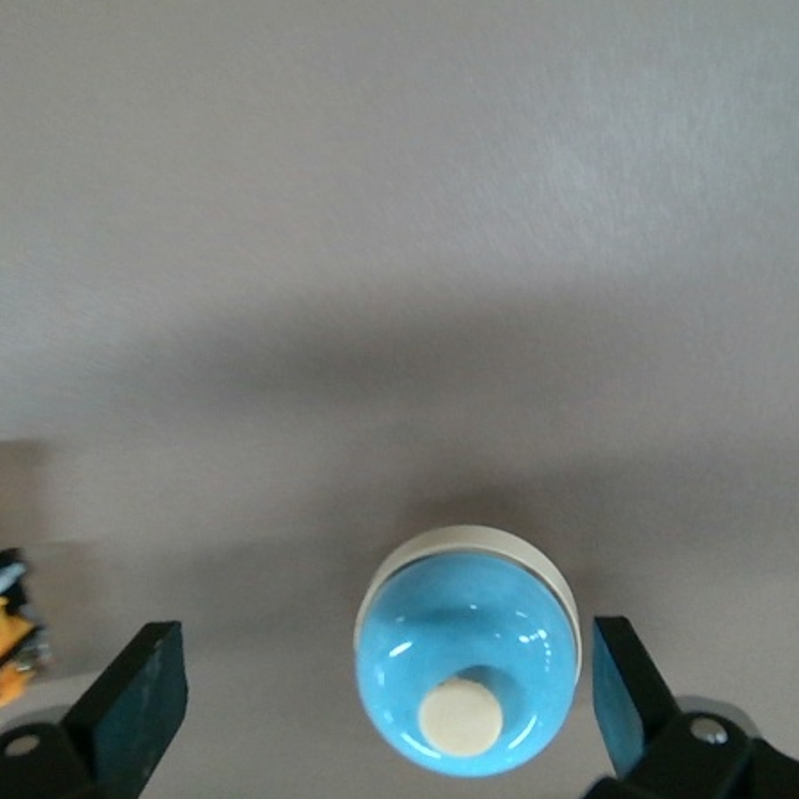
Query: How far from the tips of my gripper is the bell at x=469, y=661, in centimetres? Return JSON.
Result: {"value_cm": 2.2}
